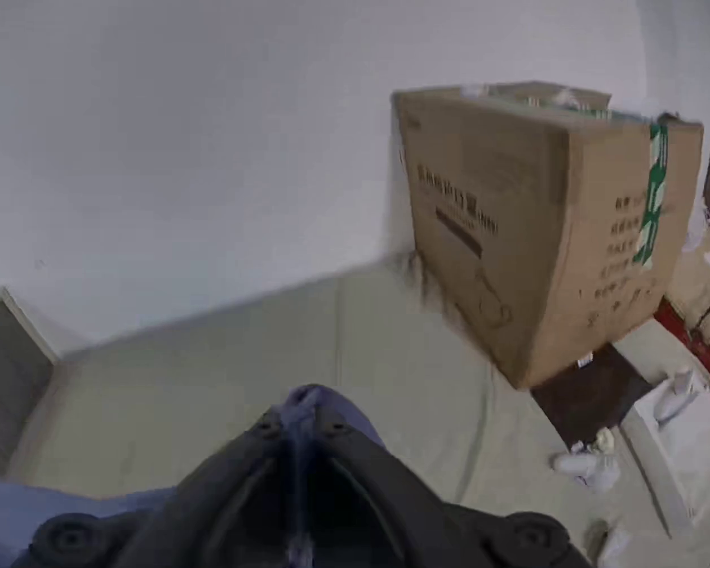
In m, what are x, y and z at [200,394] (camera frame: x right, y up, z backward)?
(-0.386, -0.288, -0.723)

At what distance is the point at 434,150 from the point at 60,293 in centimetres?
129.0

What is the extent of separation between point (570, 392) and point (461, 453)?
0.893 ft

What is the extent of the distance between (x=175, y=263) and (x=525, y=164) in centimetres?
94.6

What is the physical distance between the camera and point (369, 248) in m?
1.038

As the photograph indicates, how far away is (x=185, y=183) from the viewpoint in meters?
0.772

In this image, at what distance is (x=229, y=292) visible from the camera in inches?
39.02

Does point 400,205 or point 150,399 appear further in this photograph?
point 400,205

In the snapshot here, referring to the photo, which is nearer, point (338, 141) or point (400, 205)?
point (338, 141)

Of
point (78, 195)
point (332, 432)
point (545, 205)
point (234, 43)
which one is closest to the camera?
point (332, 432)

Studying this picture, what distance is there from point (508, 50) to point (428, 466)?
1.114 m

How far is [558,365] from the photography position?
1.943 ft

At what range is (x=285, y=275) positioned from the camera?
1011 mm

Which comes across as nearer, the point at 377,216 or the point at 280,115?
the point at 280,115

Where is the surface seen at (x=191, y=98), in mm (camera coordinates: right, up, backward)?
(-400, 480, -655)

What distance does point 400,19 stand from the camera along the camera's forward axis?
2.187 feet

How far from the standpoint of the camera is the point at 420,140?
755mm

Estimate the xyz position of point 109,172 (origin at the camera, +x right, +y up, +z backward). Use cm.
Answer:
(-67.8, 32.1, -68.0)

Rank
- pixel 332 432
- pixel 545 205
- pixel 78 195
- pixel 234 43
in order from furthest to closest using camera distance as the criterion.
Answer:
pixel 78 195
pixel 234 43
pixel 545 205
pixel 332 432

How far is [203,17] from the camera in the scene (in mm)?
542

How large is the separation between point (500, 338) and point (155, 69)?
1.044 meters

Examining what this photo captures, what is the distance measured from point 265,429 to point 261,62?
2.787 feet

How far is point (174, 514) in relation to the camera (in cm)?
4.9
